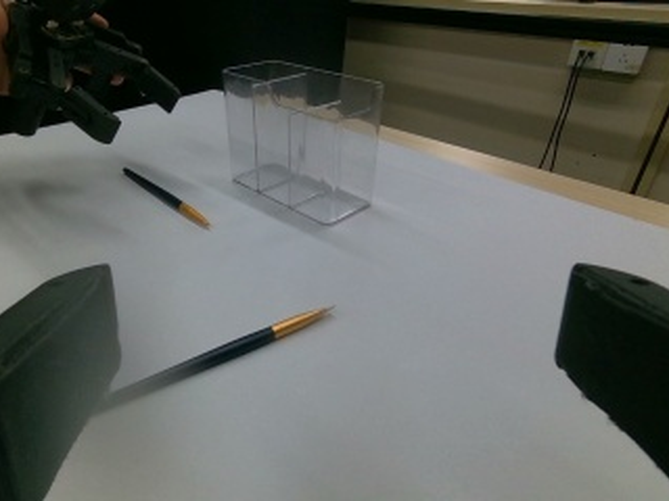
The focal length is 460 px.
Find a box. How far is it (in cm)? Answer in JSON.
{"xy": [318, 149], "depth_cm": 32.4}
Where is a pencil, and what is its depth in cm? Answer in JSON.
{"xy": [157, 193], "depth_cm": 39.4}
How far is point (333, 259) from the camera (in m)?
0.315
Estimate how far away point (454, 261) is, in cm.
31.2
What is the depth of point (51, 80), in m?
0.313
